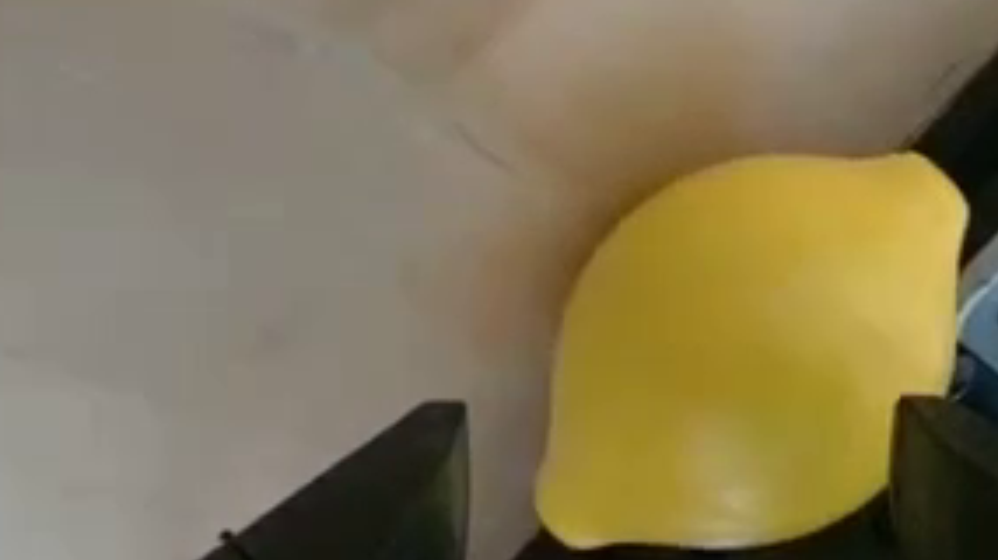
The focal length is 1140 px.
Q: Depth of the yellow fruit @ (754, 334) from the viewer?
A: Roughly 12.6 cm
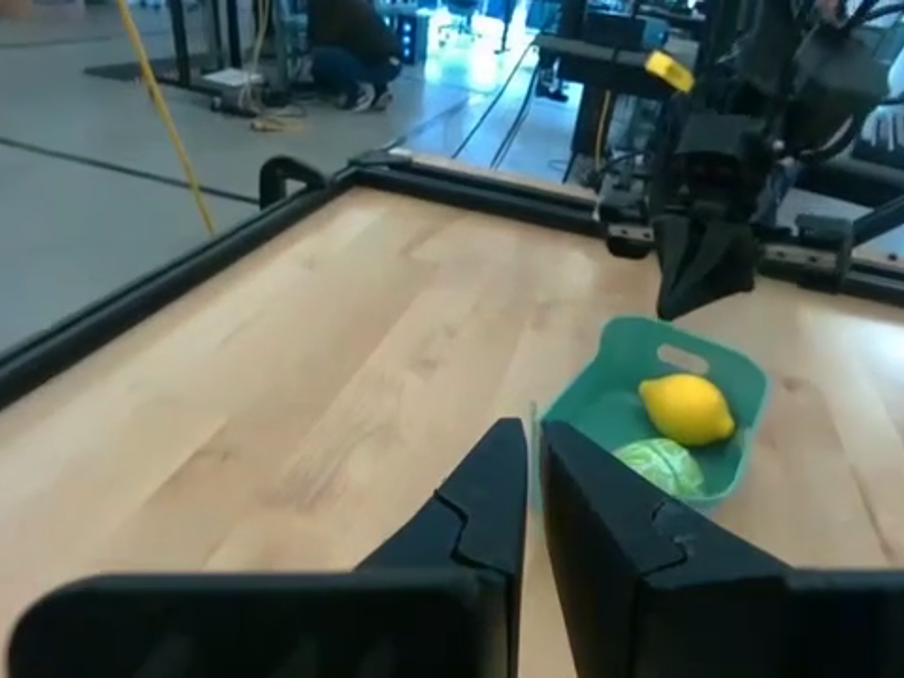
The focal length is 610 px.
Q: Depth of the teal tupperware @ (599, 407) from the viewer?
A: Roughly 39.3 cm
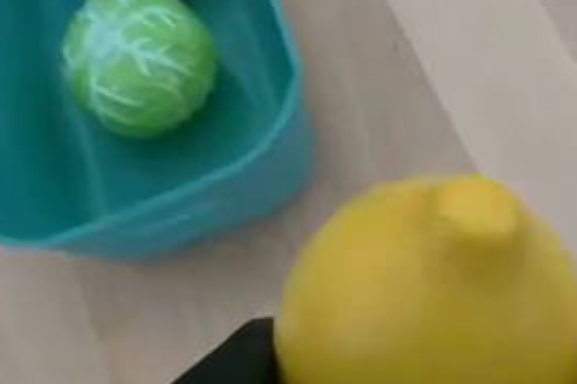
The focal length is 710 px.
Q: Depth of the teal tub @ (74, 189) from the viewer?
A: Roughly 24.7 cm
